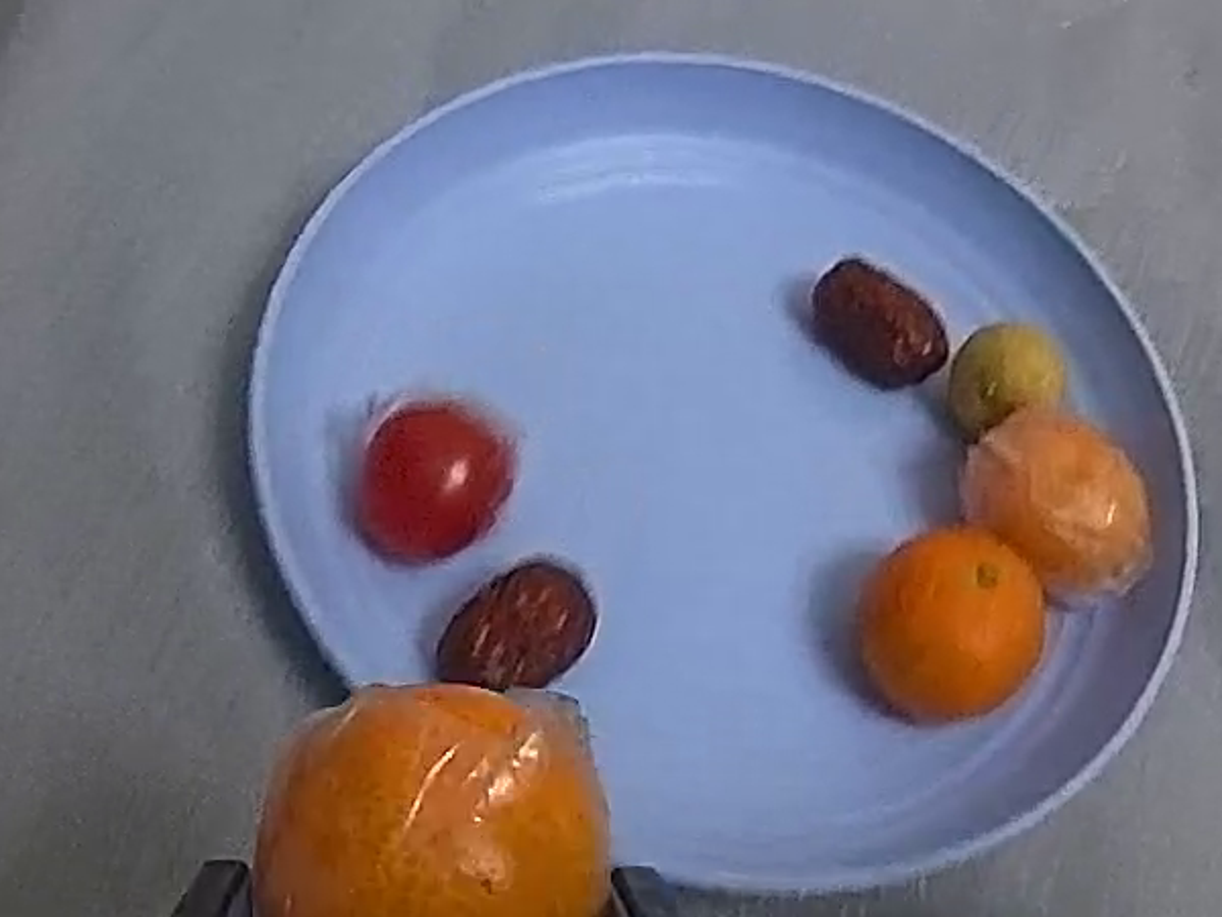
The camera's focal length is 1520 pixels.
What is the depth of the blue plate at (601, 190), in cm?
31.2
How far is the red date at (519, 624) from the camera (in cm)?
28.8
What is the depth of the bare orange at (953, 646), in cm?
29.5
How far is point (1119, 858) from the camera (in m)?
0.278
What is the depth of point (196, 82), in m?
0.364
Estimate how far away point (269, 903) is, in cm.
13.2
